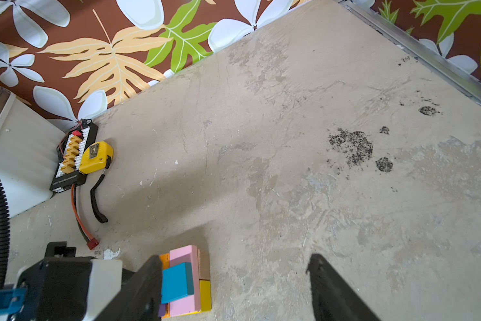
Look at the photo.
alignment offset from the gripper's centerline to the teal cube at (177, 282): left 5.6 cm, down 13.3 cm
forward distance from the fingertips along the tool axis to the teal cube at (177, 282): 7.9 cm
